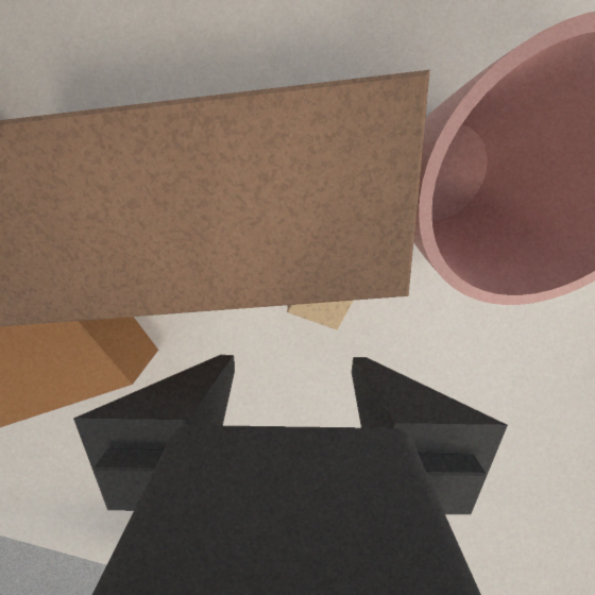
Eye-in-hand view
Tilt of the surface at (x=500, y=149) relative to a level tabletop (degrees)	80 degrees
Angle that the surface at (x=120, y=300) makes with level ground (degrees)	0 degrees
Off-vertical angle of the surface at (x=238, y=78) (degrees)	90 degrees
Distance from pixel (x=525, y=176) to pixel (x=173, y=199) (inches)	6.0 inches
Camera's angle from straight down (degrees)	26 degrees
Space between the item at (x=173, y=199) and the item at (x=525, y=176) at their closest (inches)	0.6 inches
